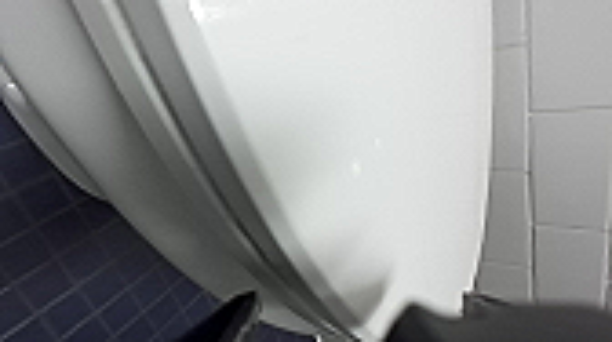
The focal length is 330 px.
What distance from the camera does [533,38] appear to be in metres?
0.343

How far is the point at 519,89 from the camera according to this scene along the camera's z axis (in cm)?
36.8

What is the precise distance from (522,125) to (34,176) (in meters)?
0.621

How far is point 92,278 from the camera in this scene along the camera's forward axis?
48.5 centimetres

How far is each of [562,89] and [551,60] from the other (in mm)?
33

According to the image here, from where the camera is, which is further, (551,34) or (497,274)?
(497,274)

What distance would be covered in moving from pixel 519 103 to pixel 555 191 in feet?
0.369

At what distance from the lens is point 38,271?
0.435 metres

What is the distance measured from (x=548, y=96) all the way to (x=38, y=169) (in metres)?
0.636

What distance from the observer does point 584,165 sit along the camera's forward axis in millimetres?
356

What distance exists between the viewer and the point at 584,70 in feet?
1.081

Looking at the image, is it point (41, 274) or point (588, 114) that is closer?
point (588, 114)

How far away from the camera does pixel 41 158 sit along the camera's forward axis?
44.2 cm

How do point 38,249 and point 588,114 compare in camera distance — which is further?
point 38,249

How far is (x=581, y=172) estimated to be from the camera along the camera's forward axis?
0.361 m

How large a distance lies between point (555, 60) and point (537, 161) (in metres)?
0.114

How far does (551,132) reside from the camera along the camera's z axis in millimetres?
364

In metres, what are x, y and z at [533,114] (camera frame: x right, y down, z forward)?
(0.264, -0.075, 0.369)

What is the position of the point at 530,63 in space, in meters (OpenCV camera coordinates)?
(0.250, -0.127, 0.354)

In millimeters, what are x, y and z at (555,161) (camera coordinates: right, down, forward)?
(292, -21, 372)

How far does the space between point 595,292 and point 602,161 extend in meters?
0.172
